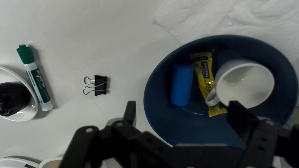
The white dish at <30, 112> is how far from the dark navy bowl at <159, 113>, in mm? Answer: 246 millimetres
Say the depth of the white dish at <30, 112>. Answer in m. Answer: 0.317 metres
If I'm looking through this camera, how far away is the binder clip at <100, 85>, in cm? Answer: 28.3 centimetres
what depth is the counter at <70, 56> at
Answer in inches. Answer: 10.6 inches
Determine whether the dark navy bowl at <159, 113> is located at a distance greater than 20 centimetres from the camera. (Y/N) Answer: Y
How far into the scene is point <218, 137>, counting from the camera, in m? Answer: 0.256 metres
